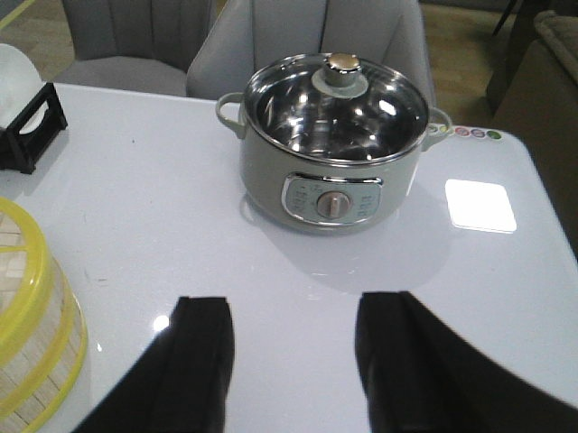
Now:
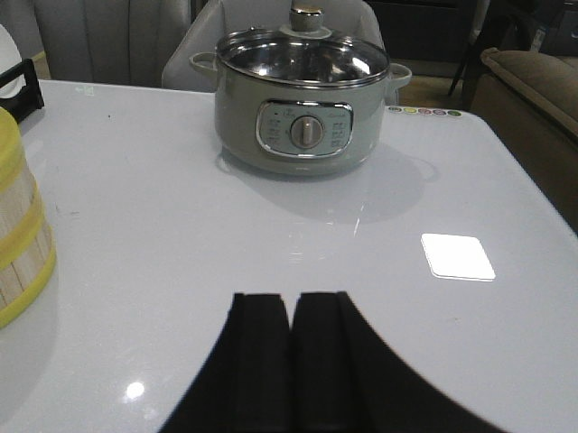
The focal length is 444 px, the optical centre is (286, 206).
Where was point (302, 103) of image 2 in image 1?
[330, 179]
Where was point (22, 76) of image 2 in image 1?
[44, 103]
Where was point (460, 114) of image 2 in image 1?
[500, 134]
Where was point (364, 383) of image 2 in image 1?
on the gripper
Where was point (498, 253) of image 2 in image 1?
[519, 341]
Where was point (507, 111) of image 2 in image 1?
[554, 90]
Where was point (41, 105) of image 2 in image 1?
[65, 126]
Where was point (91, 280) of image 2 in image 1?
[121, 367]
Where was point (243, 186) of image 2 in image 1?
[266, 242]
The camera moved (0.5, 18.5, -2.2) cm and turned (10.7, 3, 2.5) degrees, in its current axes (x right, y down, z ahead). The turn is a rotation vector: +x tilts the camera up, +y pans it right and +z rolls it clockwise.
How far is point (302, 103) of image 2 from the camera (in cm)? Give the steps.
Match in image 1: (330, 179)
Lens distortion: small
Corrected for the turn = (330, 179) rotated by (-10.7, -3, -2.5) degrees = (307, 261)
Parallax in y = 261 - 103 = 158 px
Pixels from centre = 261 - 206 = 55 px
Depth = (focal length × move down - pixels from centre × move ahead) / parallax = (444 × 18.5 - 55 × (-2.2)) / 158 = (8214 - (-121)) / 158 = 8335 / 158 = 52.8 cm
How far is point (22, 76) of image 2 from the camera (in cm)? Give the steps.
Match in image 1: (44, 103)
Lens distortion: small
Corrected for the turn = (44, 103) rotated by (-10.7, -3, -2.5) degrees = (17, 197)
Parallax in y = 197 - 76 = 121 px
Pixels from centre = 197 - 206 = -9 px
Depth = (focal length × move down - pixels from centre × move ahead) / parallax = (444 × 18.5 - (-9) × (-2.2)) / 121 = (8214 - 19.8) / 121 = 8194.2 / 121 = 67.7 cm
